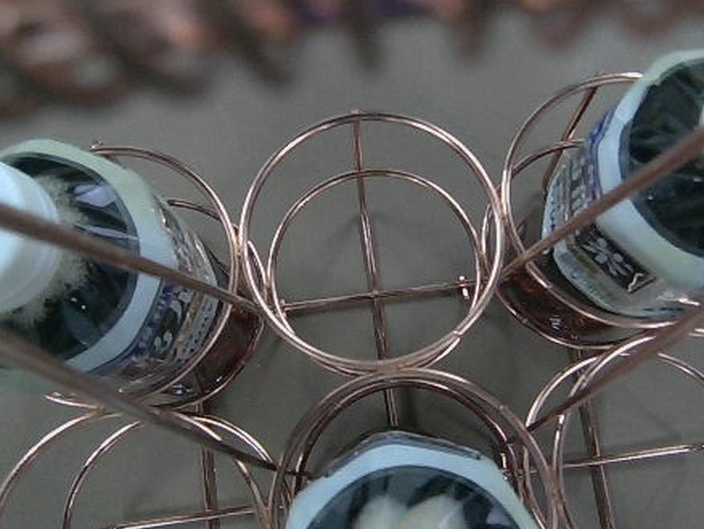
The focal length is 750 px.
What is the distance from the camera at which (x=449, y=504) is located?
0.153 metres

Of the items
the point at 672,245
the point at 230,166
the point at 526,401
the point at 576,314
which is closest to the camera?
the point at 672,245

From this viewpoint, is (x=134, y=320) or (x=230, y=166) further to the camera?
(x=230, y=166)

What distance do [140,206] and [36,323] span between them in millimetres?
37

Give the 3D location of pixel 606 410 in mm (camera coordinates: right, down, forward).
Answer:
(117, 67, 338)

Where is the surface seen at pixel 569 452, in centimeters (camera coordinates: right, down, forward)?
(9.8, 8.5, 33.4)

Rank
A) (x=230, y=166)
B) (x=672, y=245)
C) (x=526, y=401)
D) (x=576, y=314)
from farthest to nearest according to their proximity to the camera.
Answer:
(x=230, y=166) > (x=526, y=401) > (x=576, y=314) > (x=672, y=245)

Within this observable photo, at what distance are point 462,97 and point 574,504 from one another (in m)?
0.202

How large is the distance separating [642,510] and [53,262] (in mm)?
278

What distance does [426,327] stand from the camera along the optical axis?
0.350 metres

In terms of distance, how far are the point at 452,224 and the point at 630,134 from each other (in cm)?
18.3

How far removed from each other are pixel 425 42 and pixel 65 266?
0.882ft

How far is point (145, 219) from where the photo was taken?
183mm

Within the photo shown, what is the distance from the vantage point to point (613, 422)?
33.6cm

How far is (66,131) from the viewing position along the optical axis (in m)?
0.380

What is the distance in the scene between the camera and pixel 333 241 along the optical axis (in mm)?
362

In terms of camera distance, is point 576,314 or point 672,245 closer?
point 672,245

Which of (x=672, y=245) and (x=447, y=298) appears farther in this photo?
(x=447, y=298)

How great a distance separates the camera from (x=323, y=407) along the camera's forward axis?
23.1cm

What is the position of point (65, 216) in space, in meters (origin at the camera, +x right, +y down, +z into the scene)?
(-0.063, -0.011, 0.166)

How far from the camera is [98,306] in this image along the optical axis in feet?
0.569

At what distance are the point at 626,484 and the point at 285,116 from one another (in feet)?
0.781

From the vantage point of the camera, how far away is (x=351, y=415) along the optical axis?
0.341 meters
